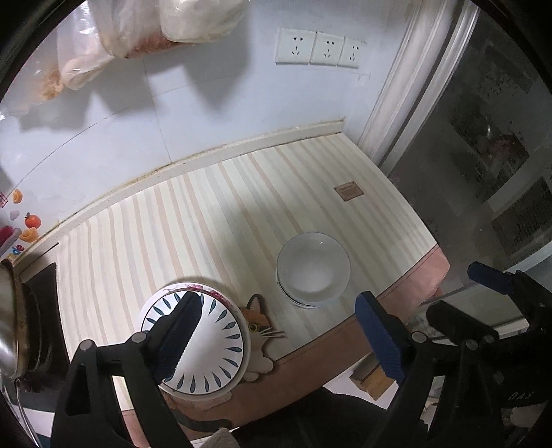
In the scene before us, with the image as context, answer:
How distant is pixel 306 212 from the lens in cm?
46.7

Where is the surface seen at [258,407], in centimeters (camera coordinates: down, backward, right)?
(29.7, -27.5, -3.2)

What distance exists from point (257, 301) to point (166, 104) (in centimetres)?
41.4

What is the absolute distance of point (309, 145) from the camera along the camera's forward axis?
0.582 meters

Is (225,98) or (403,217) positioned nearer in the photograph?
(225,98)

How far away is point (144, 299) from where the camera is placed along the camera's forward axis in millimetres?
336

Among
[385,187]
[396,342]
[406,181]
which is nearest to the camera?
[396,342]

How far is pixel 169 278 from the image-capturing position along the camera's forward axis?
363 millimetres

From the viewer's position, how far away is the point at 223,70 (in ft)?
0.996

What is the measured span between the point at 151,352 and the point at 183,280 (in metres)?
0.333

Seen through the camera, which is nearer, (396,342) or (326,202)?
(396,342)

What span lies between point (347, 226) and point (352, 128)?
0.406 meters

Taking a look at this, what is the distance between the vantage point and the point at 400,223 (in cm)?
48.7

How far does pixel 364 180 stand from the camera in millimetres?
542

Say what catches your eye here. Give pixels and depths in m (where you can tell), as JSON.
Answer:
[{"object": "striped table", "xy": [193, 214], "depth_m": 0.433}, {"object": "pale bowl", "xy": [313, 267]}, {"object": "patterned plates", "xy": [214, 348], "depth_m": 0.298}]

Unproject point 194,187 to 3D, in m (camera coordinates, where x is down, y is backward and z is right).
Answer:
(-0.115, -0.466, -0.198)

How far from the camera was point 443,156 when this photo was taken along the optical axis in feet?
1.591

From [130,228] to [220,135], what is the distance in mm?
305
